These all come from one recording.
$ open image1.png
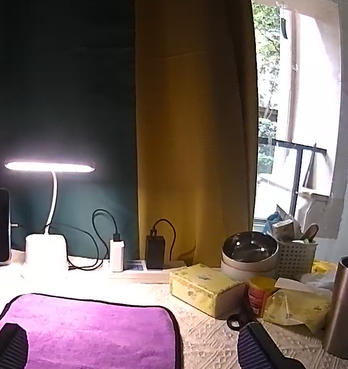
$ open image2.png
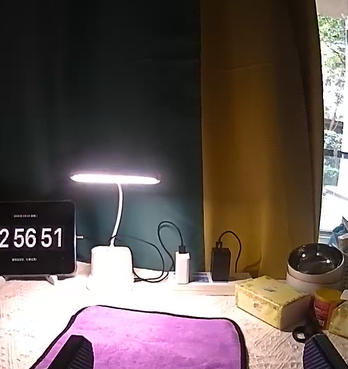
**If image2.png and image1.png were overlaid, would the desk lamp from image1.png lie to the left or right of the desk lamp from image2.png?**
left

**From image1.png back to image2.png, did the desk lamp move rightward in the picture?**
yes

